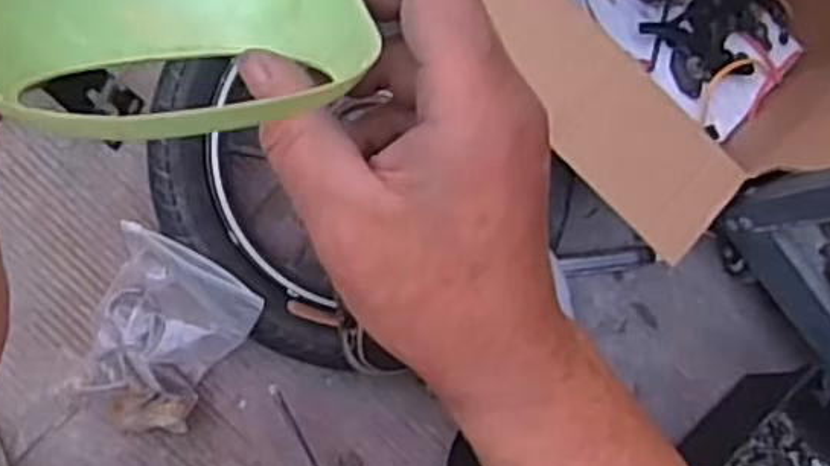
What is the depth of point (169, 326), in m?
0.74
